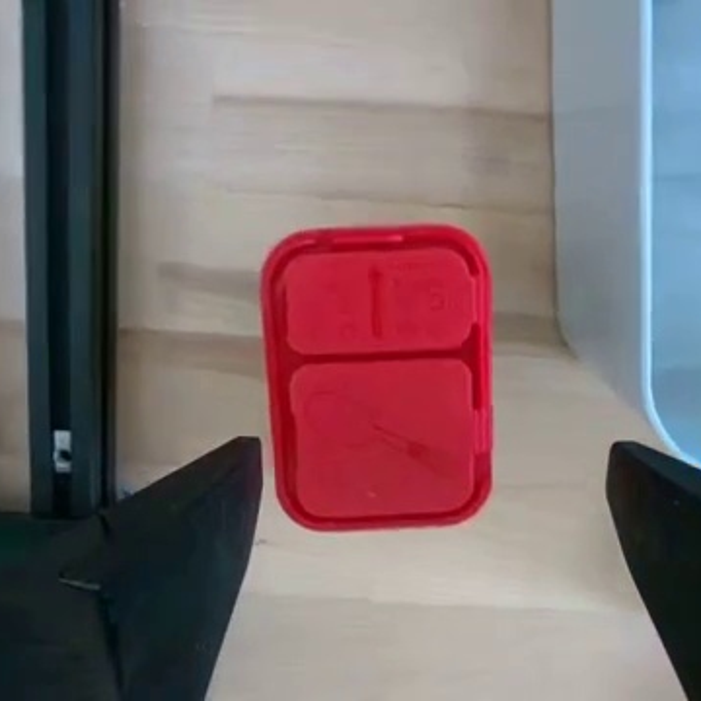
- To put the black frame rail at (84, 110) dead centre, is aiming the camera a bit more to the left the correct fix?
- yes
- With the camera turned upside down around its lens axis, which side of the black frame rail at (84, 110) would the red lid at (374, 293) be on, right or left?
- left
